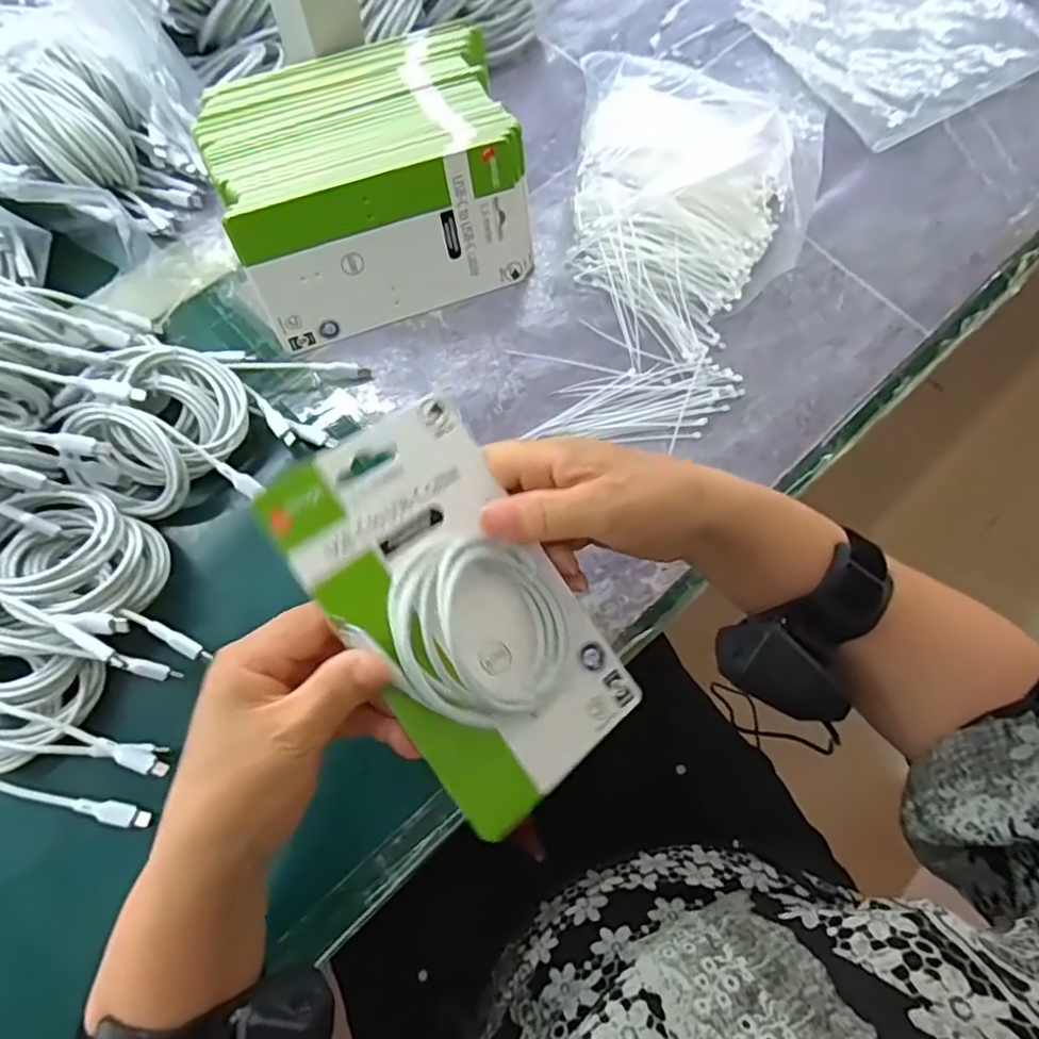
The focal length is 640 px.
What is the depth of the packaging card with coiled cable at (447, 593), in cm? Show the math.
Opposite edges: (338, 445), (562, 781)
Physical span ≈ 17.9 cm
Apparent span = √((562 - 338)² + (781 - 445)²) = 404 px
Distance from the camera = focal length × physical span / apparent span = 640 × 17.9 / 404 = 28.4 cm
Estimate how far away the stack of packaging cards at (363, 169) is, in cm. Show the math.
Opposite edges: (224, 229), (522, 134)
Physical span ≈ 21.5 cm
Apparent span = √((522 - 224)² + (229 - 134)²) = 313 px
Distance from the camera = focal length × physical span / apparent span = 640 × 21.5 / 313 = 44.0 cm
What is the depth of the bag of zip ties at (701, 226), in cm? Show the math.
Opposite edges: (685, 65), (685, 362)
Physical span ≈ 21.9 cm
Apparent span = 362 - 65 = 297 px
Distance from the camera = focal length × physical span / apparent span = 640 × 21.9 / 297 = 47.2 cm
